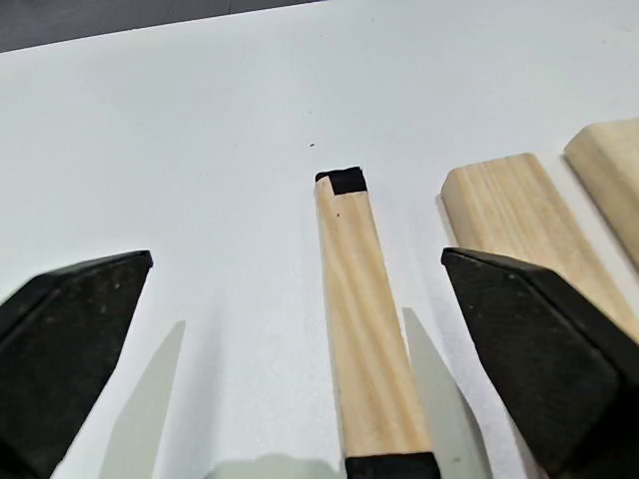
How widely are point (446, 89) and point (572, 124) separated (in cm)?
7.9

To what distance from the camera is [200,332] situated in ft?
0.44

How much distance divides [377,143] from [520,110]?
92 millimetres

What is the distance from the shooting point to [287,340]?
128 mm

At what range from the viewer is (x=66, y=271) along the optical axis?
69mm

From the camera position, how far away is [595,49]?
21.7 centimetres

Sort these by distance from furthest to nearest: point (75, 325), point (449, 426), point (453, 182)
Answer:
point (453, 182)
point (449, 426)
point (75, 325)

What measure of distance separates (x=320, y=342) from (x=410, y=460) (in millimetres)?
52

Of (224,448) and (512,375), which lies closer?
(512,375)

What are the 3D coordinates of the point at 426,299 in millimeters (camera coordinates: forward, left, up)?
(129, -47, -20)

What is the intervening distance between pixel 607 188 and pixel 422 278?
9.7cm

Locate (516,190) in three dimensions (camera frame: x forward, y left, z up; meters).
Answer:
(0.136, -0.089, 0.028)

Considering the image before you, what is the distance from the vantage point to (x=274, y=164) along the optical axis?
191 mm

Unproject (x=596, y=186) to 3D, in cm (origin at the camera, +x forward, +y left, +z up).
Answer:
(14.5, -13.4, 3.2)

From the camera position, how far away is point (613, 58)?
20.8 centimetres

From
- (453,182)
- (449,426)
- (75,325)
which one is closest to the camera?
(75,325)

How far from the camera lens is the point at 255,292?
0.14 meters

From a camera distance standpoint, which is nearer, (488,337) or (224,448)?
(488,337)

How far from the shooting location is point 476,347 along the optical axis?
3.24 inches

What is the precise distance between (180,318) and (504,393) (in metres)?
0.13

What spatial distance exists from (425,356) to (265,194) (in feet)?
0.40

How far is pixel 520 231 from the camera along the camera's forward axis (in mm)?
125

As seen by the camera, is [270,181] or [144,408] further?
[270,181]
